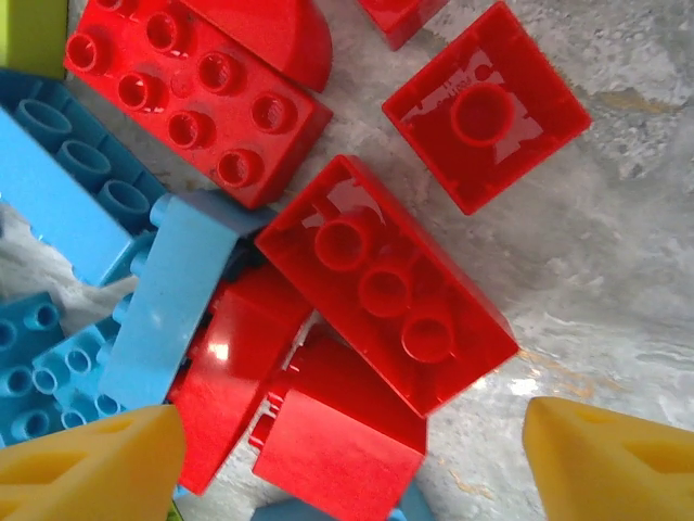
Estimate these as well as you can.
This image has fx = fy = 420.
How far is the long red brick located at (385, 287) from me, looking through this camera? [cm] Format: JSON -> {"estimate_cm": 10.7}
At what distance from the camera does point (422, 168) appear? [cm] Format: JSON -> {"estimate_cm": 11.8}
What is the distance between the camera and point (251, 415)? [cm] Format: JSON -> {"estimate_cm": 11.7}
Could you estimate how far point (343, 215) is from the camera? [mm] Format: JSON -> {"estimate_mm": 104}
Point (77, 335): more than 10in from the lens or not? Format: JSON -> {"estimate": false}
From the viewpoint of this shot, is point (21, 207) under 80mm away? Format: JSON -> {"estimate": false}
